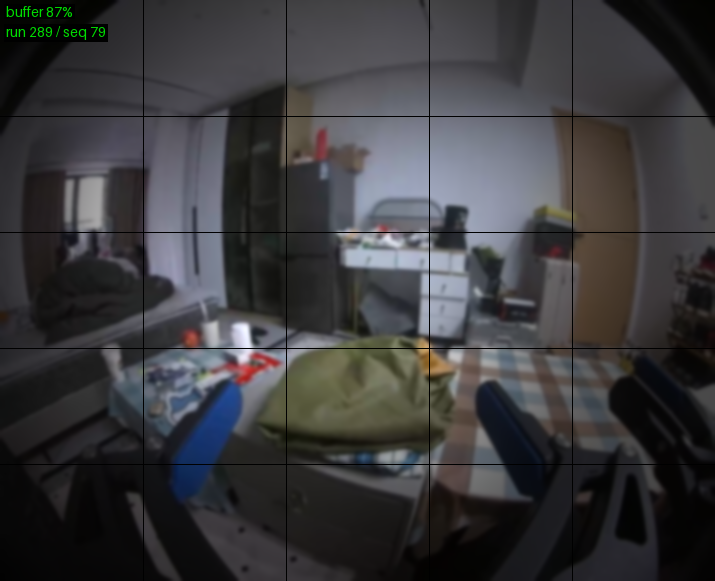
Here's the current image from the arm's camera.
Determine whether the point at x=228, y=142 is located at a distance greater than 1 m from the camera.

yes

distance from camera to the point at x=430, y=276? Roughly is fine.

1.6 m

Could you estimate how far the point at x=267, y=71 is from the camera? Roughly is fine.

1.7 m

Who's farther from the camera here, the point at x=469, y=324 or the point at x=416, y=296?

the point at x=416, y=296

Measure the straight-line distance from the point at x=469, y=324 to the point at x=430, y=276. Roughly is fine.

0.4 m

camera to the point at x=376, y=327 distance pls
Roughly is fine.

1.8 m

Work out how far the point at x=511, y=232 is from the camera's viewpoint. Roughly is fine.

1.8 m

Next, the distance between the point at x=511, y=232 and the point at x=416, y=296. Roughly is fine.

0.9 m

